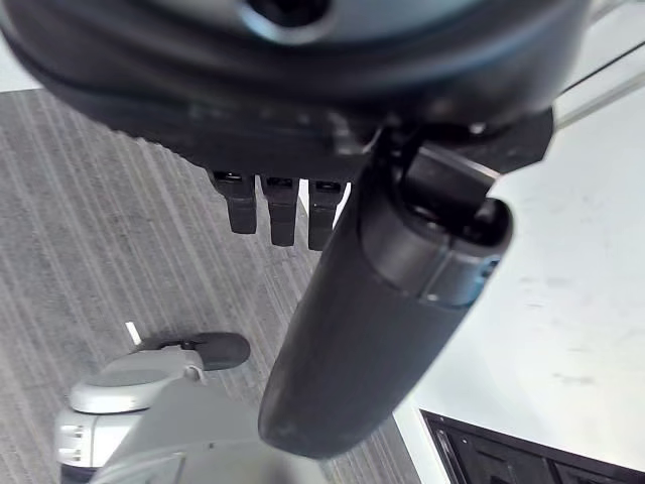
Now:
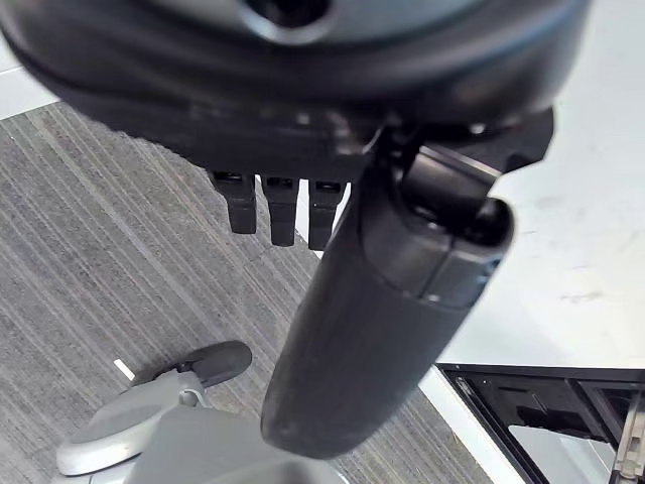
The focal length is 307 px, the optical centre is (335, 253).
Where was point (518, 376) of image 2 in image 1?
[498, 443]
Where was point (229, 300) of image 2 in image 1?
[243, 295]
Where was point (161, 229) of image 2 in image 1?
[201, 214]
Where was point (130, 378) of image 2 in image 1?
[136, 342]
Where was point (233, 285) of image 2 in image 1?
[250, 282]
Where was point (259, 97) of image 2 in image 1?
on the gripper
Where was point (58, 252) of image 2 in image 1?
[107, 212]
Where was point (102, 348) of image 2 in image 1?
[120, 308]
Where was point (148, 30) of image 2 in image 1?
on the gripper
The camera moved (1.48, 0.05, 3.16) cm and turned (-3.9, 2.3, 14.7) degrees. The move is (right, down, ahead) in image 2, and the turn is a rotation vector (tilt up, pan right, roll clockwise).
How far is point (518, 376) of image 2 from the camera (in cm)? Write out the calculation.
Match in image 1: (498, 443)
Lens distortion: small
Corrected for the turn = (498, 443) rotated by (3.9, -2.3, -14.7) degrees = (515, 369)
Shift in y = 369 - 376 = -7 px, too small to triangulate
Depth ≈ 52.7 cm
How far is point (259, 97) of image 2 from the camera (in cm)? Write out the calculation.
Match in image 1: it moves with the camera, so can't triangulate
Depth ≈ 4.9 cm
